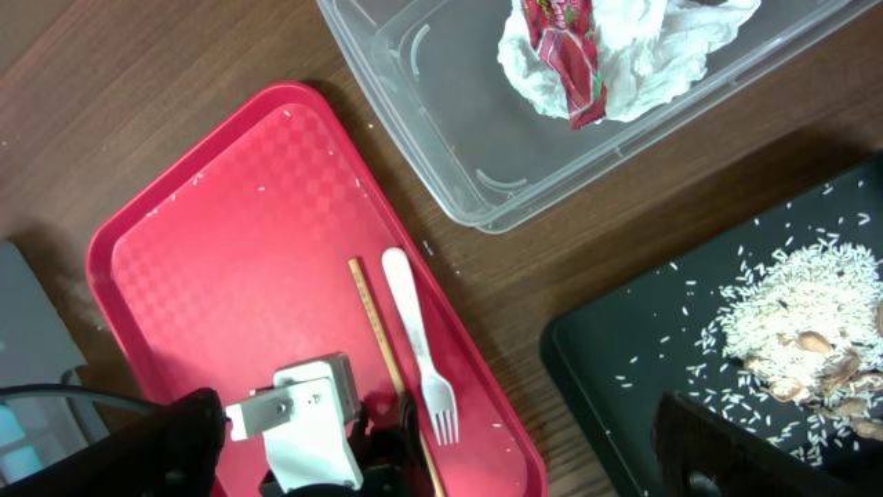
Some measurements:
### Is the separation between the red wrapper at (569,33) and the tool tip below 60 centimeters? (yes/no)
Yes.

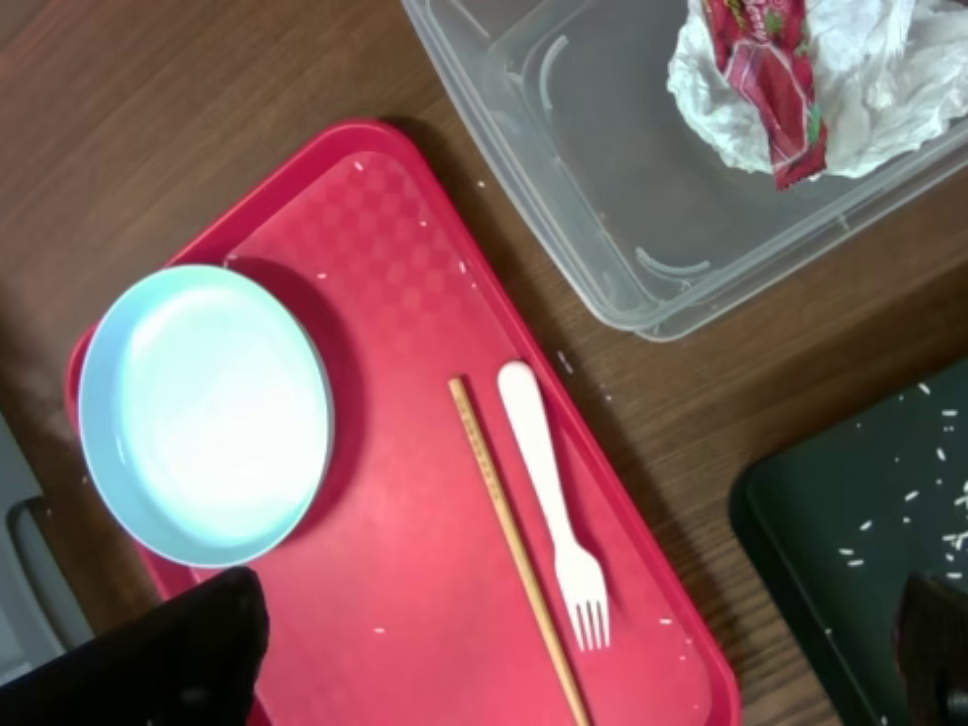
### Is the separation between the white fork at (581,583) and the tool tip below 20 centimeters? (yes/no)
No.

